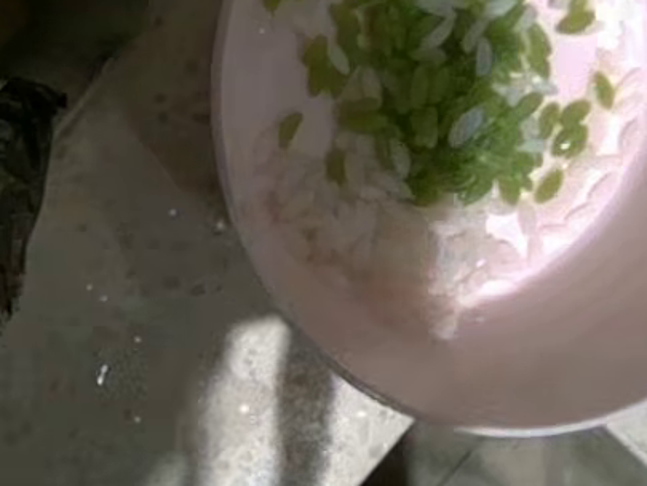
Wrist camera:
Question: Is the surface at <154, 250> more distant from the camera than 20 inches?
Answer: Nope.

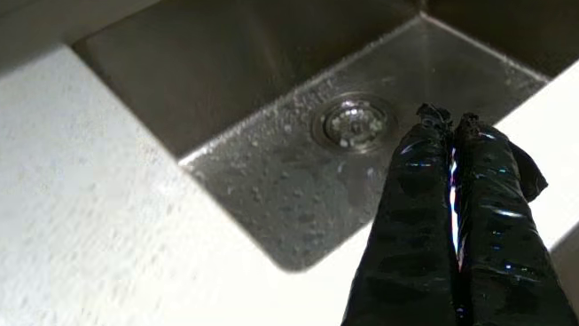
Question: Is the surface at <254, 105> more distant from the camera than 20 inches?
Answer: Yep.

